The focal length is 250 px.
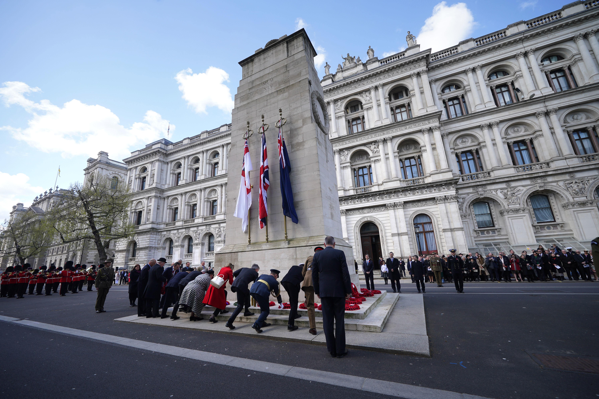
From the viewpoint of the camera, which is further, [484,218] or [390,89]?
[390,89]

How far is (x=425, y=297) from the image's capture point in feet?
31.8

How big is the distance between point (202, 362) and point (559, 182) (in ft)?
94.0

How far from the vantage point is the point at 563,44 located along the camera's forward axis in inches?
923

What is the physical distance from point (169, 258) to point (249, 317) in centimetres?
3709

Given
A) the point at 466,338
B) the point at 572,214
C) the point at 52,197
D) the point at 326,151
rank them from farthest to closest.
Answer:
the point at 52,197 > the point at 572,214 > the point at 326,151 > the point at 466,338

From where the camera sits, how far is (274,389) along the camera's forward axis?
312 centimetres

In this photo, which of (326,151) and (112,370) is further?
(326,151)

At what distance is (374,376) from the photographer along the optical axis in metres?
3.35

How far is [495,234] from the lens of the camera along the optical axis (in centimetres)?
2169

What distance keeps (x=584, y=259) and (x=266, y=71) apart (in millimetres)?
19118

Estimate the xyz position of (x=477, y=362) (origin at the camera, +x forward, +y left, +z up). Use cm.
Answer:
(371, -264, -243)

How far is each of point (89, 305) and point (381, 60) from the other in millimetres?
32466

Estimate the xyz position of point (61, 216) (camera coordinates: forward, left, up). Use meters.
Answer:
(25.44, 24.30, -1.71)

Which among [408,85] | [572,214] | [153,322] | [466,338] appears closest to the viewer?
[466,338]

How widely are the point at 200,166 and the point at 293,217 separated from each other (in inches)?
1446

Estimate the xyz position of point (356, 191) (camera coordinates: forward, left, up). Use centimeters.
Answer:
(2575, -590, 78)

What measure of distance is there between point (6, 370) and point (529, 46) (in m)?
38.0

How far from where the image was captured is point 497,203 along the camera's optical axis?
22.3m

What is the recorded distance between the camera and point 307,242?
7.44 metres

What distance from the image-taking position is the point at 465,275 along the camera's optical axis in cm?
1706

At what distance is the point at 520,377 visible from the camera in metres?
3.22

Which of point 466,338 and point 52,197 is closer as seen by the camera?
point 466,338
